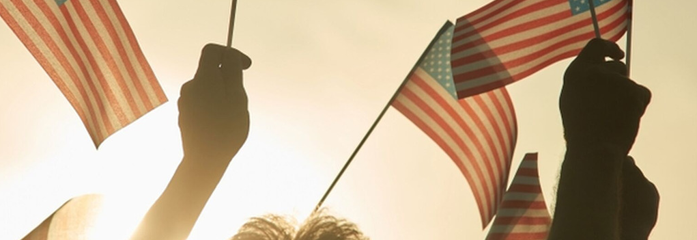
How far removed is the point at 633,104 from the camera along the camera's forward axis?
1.95 meters

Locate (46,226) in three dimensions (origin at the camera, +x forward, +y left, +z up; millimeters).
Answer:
(6346, 1932, -682)

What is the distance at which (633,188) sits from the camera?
8.72 ft

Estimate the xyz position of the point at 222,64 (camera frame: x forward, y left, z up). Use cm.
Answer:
(292, 37, 16)

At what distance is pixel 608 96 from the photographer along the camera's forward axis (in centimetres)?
196

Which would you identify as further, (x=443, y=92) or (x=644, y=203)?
(x=443, y=92)

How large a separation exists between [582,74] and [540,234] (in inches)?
261

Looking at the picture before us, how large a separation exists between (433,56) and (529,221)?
5.67ft

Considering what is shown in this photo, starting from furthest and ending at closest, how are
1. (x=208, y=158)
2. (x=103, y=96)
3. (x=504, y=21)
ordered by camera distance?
1. (x=504, y=21)
2. (x=103, y=96)
3. (x=208, y=158)

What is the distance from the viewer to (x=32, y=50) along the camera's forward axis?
5.98 meters

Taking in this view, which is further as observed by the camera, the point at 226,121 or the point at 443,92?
the point at 443,92

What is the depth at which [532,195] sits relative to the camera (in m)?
8.62

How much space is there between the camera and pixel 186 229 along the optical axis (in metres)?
2.42

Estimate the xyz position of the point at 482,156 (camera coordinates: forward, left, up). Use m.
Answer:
(8.15, -1.12, -0.31)

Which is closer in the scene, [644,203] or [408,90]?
[644,203]

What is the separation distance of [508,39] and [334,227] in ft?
14.8

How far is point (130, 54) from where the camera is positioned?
6.13 m

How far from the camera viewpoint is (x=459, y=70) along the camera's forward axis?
715cm

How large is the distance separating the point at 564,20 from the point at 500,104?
1358mm

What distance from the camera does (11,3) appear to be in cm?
592

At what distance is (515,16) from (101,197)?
320cm

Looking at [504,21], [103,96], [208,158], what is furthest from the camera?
[504,21]

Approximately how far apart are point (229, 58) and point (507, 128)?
560 centimetres
